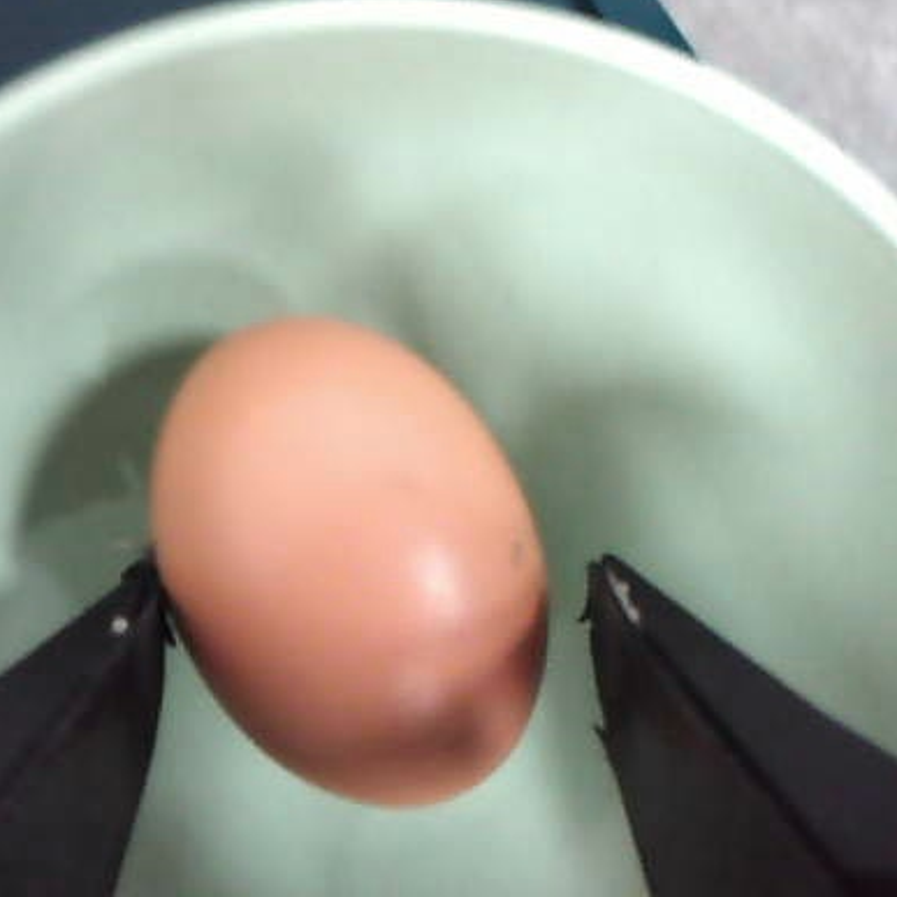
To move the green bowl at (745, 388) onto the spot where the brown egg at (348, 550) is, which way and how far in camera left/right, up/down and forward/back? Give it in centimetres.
Left: 4.8 centimetres, down: 1.4 centimetres, back: 2.8 centimetres.

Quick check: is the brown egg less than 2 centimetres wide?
No.

